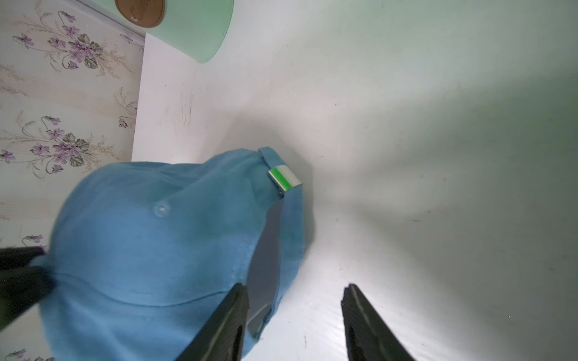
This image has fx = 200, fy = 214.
Pointing the TCP at the blue cap means moving it in the image up.
Along the tool axis, the blue cap sits beyond the tool tip by 1.5 centimeters.
The lateral shift required before the jaws line up with the blue cap is 6.6 centimeters to the left.
